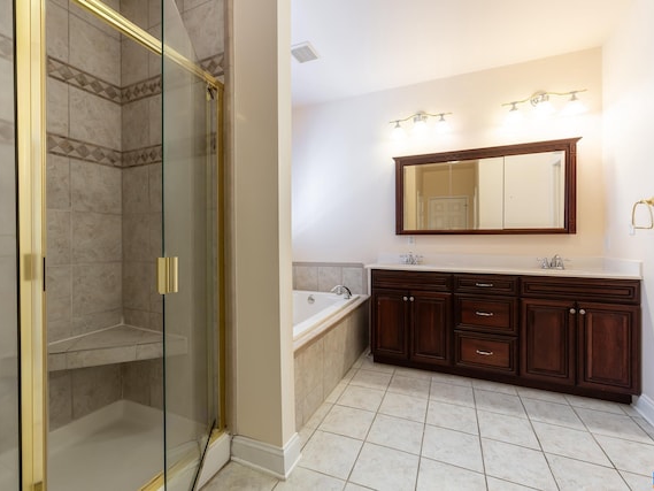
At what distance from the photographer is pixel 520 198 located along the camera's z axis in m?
2.59

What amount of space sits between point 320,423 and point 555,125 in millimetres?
2963

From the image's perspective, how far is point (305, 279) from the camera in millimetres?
3346

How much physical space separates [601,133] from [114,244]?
3731 mm

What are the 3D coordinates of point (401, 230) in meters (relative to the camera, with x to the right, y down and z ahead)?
(0.75, -0.15, 2.95)

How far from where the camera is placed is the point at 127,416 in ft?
5.96

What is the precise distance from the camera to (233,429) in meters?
1.47

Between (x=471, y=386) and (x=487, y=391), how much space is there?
110 millimetres

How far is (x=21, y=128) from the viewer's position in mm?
772

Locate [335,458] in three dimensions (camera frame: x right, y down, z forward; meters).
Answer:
(0.04, 1.07, 1.48)

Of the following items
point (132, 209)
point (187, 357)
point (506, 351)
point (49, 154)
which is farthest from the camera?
point (506, 351)

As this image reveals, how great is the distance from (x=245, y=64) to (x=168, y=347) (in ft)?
4.28

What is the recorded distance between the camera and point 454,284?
240cm

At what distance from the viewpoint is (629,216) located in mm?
1999

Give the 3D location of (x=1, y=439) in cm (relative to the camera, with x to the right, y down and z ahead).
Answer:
(-95, 56, 85)

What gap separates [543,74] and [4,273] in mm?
3614

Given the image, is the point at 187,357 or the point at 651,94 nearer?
the point at 187,357

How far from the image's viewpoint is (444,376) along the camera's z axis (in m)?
2.41

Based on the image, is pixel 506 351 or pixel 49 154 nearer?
pixel 49 154

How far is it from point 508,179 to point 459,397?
73.3 inches

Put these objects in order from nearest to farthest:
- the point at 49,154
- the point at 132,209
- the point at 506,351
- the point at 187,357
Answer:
the point at 187,357 → the point at 49,154 → the point at 132,209 → the point at 506,351

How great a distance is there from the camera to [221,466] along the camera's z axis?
55.7 inches

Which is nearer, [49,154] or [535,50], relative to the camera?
[49,154]
